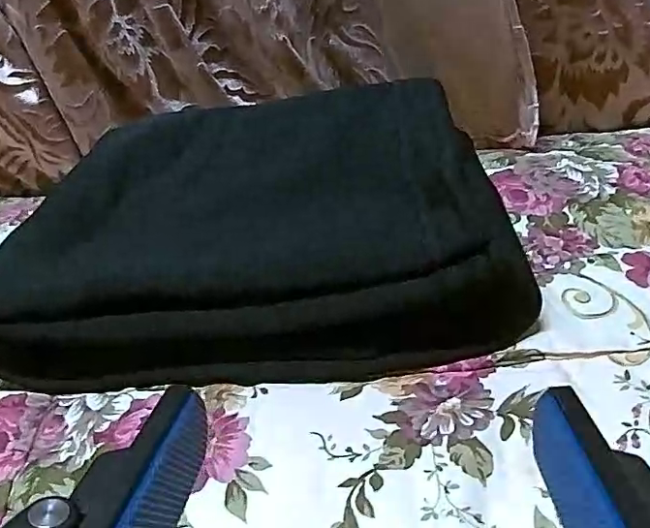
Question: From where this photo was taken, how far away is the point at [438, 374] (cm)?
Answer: Approximately 28.0 centimetres

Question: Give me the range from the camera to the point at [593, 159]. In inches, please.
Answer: Approximately 16.5 inches

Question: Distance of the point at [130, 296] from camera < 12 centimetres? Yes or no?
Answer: No

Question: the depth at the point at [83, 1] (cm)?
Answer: Approximately 45.9 centimetres

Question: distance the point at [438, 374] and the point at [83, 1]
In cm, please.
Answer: Approximately 42.9 centimetres

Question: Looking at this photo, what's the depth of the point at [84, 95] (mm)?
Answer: Approximately 519 millimetres

